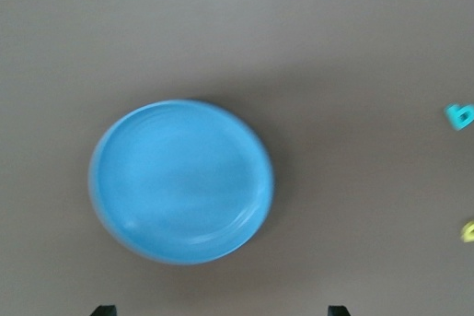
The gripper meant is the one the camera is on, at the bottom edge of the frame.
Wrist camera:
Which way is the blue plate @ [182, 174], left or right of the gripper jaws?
Relative to the gripper, the blue plate @ [182, 174] is on the left.
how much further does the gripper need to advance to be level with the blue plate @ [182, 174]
The remaining forward travel before the fingers are even with the blue plate @ [182, 174] is 25.2 cm.
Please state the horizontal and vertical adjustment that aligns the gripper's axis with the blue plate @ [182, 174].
In the gripper's own frame, pointing the fingers straight at the blue plate @ [182, 174] calls for a shift of 6.3 cm to the left and 4.4 cm up.
